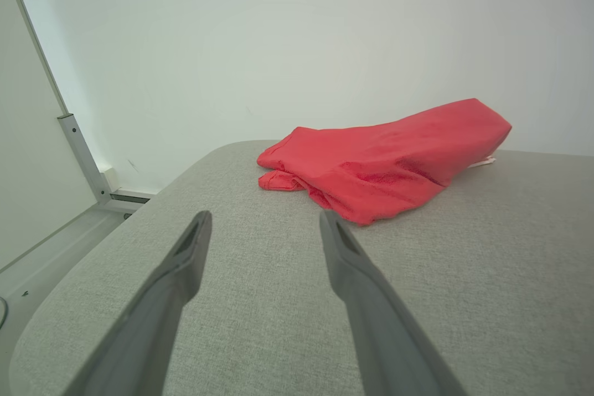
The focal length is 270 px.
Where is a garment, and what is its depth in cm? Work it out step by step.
Pixel: (371, 170)
Edges: (261, 187), (496, 148)
Span in pixels = √((496 - 261)² + (187 - 148)²) = 238 px
True span ≈ 27.2 cm
Distance from the camera = focal length × true span / span in pixels = 270 × 27.2 / 238 = 30.9 cm
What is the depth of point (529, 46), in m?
0.468
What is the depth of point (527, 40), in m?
0.465
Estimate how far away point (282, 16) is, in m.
0.576
